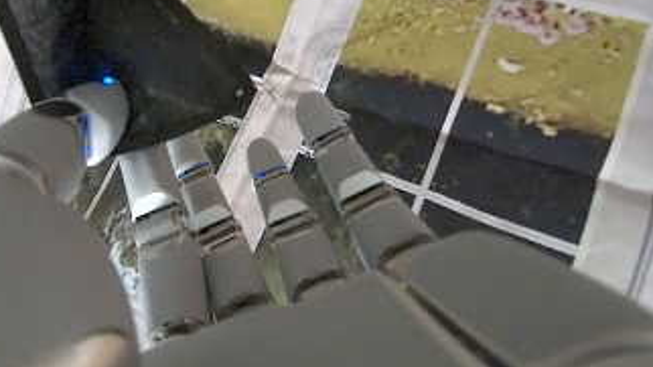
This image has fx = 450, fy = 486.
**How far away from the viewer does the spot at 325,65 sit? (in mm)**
It's about 311 millimeters away.

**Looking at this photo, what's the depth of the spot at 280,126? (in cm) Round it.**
Maybe 30 centimeters.

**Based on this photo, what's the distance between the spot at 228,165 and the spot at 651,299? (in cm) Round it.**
Just about 22 centimeters.

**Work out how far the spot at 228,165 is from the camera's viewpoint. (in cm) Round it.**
Approximately 29 centimeters.

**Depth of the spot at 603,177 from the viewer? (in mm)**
Maybe 288 millimeters.

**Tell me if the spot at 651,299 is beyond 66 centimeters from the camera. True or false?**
False

